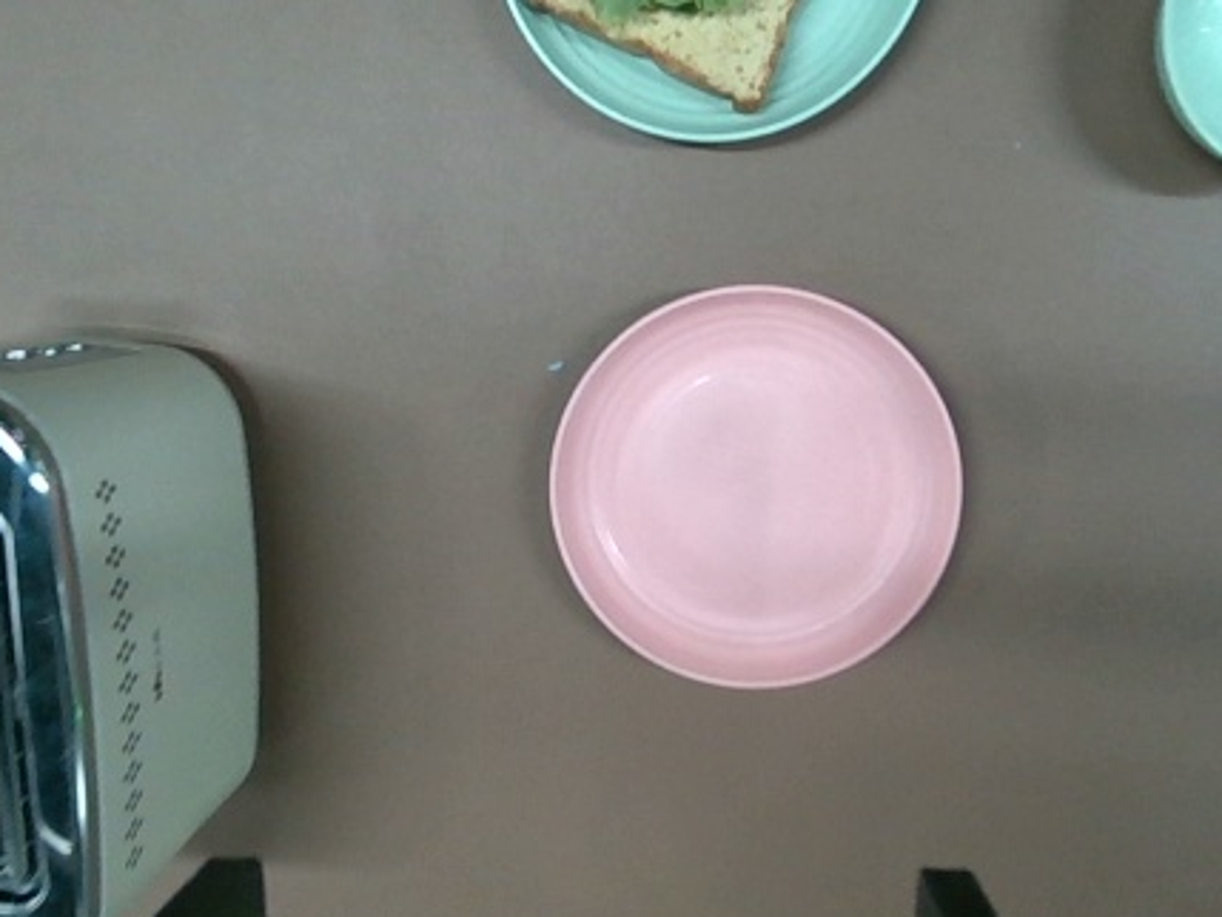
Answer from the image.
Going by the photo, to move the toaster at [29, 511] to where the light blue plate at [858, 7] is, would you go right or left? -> right
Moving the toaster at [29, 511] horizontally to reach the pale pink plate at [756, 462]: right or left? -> right
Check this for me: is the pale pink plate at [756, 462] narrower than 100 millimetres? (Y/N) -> N
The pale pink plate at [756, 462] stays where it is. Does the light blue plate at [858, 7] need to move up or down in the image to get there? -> down
